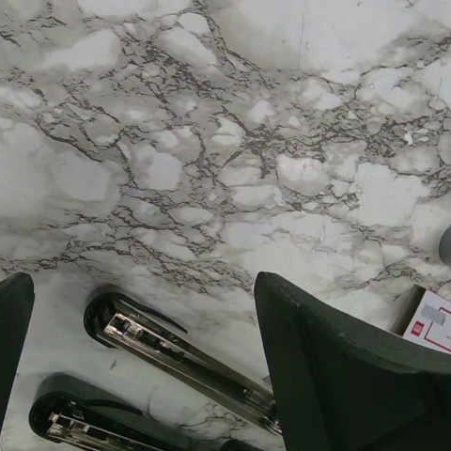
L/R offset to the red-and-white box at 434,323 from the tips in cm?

right 20.4

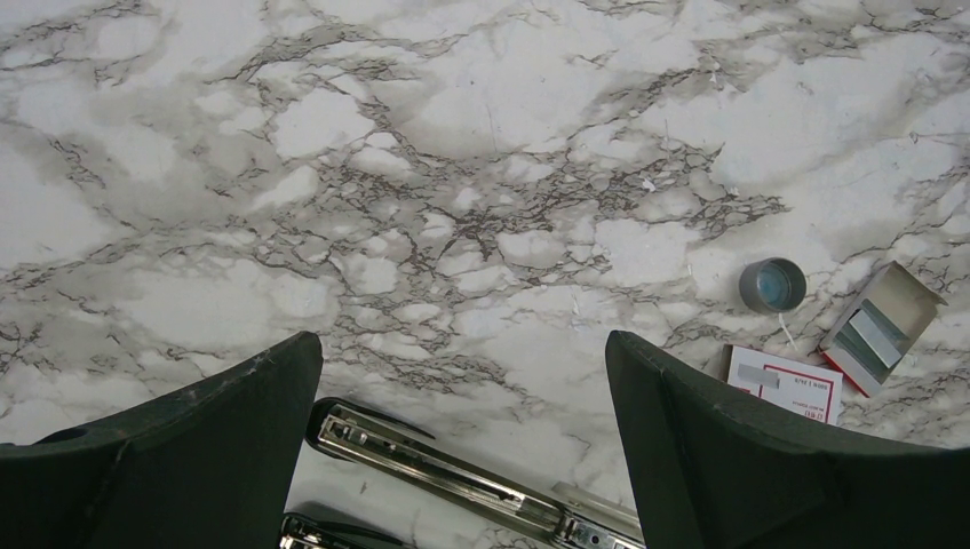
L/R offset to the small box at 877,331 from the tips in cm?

right 24.1

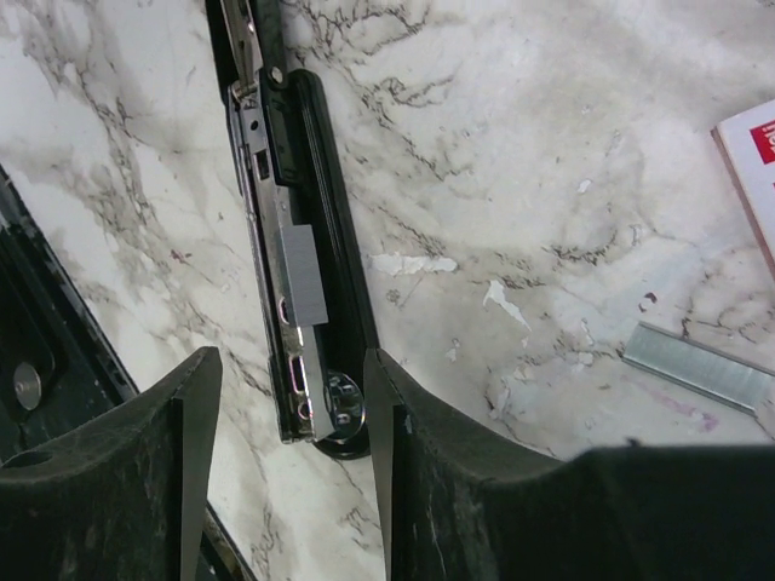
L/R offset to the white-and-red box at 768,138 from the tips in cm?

right 12.2

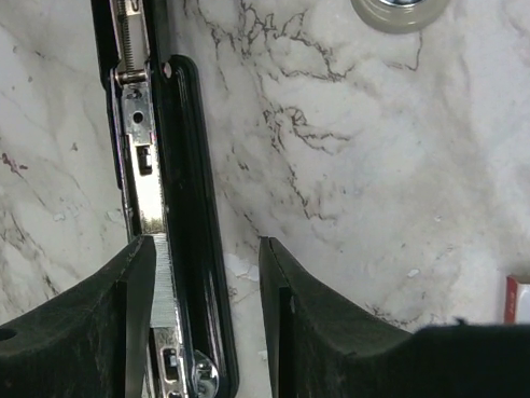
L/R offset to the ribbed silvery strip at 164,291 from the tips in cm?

left 1.8

